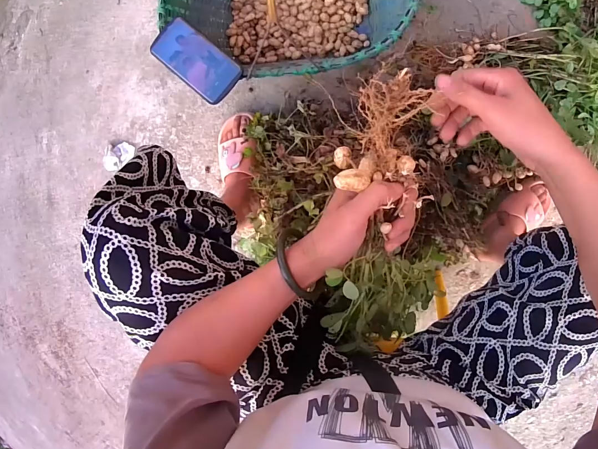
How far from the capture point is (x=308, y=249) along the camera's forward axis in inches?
12.22

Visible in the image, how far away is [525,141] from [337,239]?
0.588ft

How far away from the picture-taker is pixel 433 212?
63.2cm

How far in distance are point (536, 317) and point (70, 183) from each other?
1212 millimetres

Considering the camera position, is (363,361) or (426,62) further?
(426,62)

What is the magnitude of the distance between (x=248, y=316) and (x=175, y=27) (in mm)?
474

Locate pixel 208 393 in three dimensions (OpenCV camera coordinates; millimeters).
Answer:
(-88, 148, 275)

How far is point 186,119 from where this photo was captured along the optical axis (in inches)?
30.40

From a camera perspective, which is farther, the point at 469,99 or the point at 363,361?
the point at 363,361

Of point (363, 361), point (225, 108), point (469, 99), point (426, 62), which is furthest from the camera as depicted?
point (225, 108)

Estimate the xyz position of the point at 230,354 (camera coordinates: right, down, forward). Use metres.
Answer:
(-0.072, 0.125, 0.315)

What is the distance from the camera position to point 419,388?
365 mm

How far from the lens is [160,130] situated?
0.790 meters

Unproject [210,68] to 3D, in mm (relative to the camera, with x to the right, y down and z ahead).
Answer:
(-156, -251, 511)

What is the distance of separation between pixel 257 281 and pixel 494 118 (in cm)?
25.5

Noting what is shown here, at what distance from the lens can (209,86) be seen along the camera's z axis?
52.1 cm

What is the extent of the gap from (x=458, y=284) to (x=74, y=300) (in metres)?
1.286

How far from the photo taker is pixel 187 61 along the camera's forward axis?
0.505m

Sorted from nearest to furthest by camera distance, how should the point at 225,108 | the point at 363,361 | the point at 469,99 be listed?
the point at 469,99 < the point at 363,361 < the point at 225,108

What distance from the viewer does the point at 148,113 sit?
30.84 inches

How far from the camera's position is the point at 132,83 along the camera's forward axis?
2.512 feet

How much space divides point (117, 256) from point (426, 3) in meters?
0.753
